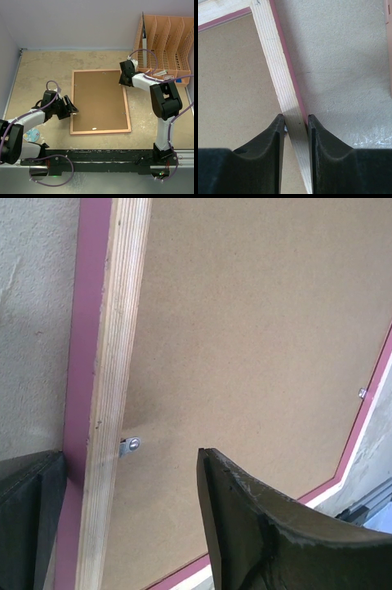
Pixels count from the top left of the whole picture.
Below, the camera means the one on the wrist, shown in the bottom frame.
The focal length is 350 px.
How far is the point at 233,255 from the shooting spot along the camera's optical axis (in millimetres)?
172

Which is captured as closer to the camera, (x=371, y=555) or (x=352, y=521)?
(x=371, y=555)

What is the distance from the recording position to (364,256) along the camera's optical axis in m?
0.273

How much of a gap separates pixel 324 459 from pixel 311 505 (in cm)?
5.0

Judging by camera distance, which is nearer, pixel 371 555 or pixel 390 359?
pixel 371 555

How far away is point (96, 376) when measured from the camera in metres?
0.126

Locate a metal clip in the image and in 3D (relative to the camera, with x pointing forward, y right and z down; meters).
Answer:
[130,443], at (0.165, -0.031, 0.024)

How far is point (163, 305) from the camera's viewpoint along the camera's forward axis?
15.1 cm

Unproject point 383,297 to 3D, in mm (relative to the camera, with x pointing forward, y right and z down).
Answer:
(329, 162, -84)

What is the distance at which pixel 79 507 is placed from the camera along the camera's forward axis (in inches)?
5.65

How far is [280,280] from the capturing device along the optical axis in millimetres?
208

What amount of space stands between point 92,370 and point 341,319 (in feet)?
0.729

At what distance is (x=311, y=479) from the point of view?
1.210ft

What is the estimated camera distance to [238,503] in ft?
0.316

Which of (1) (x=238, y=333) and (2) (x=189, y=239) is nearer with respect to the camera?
(2) (x=189, y=239)

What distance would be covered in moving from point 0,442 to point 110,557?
0.097 metres

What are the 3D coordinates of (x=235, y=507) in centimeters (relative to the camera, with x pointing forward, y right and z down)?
(9.9, 1.1, 3.1)

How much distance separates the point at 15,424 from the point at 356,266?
10.05 inches
